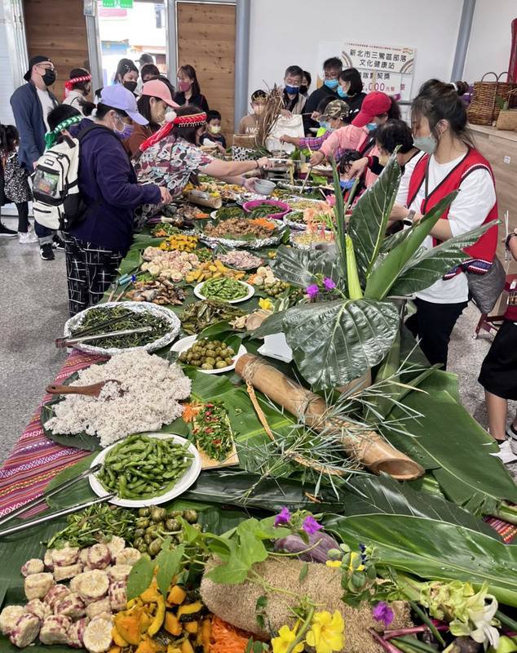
Which sits closer to the camera, the handbag @ (487, 286) or the bamboo tube @ (318, 420), in this frame?
Answer: bamboo tube
Which sits closer to the camera, the serving tongs @ (98, 336) or the dried grass bundle @ (269, 114), in this frame?
Answer: serving tongs
Before I go further, how long is the serving tongs @ (98, 336)? Report lengths in metres. Round it. Just the number.
Answer: 0.3
How far away from the viewer does the white round plate @ (162, 497) sit? Report lengths in metres. Round it. Just the number.
Answer: 1.8
